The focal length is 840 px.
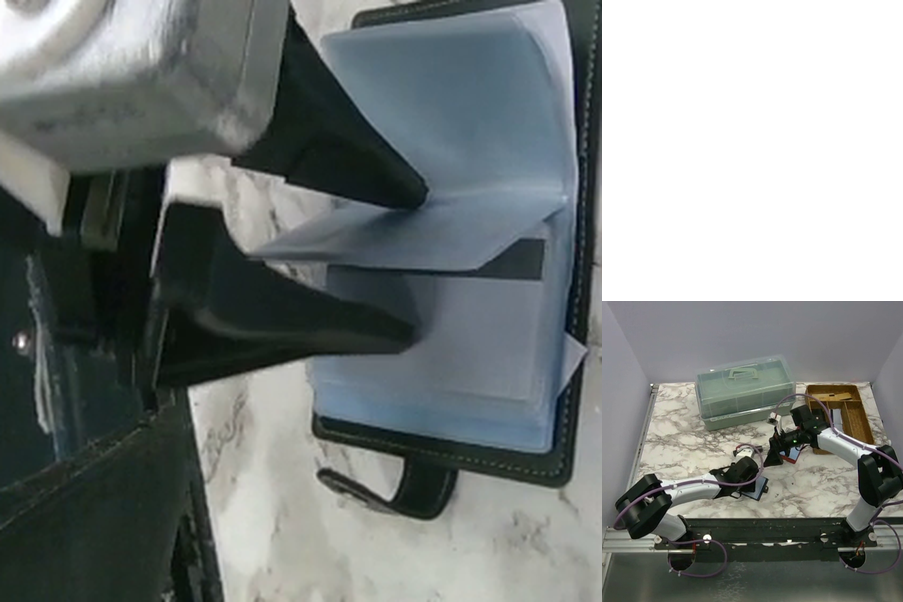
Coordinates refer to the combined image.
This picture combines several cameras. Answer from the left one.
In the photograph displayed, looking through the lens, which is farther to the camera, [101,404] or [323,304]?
[101,404]

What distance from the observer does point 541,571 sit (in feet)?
0.809

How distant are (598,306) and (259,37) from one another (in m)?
0.154

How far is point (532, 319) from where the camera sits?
245 millimetres

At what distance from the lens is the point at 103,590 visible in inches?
4.61

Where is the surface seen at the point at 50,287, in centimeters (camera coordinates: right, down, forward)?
(-5.6, -0.3, 20.4)

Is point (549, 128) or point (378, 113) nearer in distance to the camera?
point (549, 128)

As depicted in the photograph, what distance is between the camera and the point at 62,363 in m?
0.428

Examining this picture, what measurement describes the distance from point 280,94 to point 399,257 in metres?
0.057

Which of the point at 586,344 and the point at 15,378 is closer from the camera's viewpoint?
the point at 586,344

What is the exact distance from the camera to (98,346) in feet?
0.769

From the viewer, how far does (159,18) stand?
0.360ft

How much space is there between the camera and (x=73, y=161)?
0.509 feet

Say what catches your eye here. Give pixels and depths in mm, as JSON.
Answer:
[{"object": "raised leaf", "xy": [442, 227], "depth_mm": 257}]

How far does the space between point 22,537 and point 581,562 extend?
187 millimetres

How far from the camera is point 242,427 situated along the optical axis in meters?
0.341

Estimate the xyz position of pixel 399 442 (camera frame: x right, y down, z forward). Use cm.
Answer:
(3.4, 4.8, 28.0)

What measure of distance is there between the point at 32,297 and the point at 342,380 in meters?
0.212
